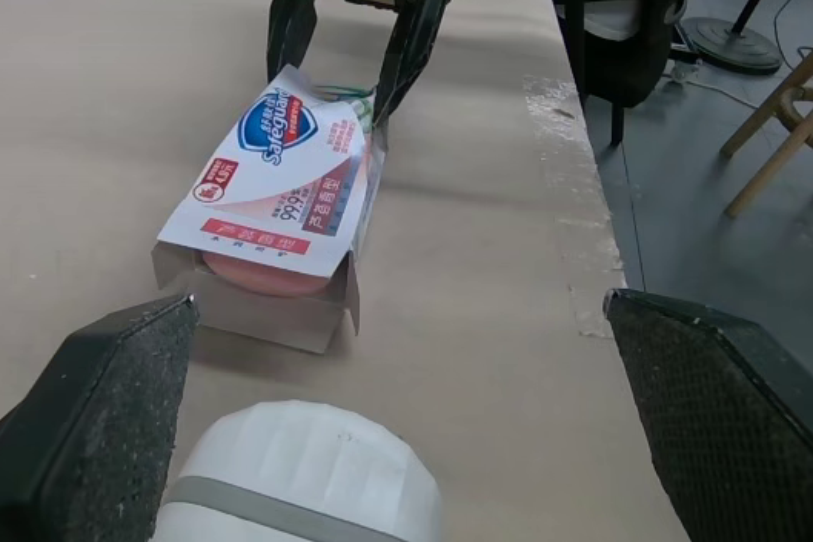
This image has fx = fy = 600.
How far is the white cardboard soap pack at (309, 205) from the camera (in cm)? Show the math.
Actual span ≈ 8.9 cm
Endpoints: (224, 329), (362, 129)
Span in the image = √((362 − 224)² + (329 − 129)²) = 243 px
Distance from the camera = focal length × actual span ÷ span in the image = 600 × 8.9 ÷ 243 = 22.0 cm
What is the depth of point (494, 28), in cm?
39.9
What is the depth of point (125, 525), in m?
0.07
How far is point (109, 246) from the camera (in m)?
0.23
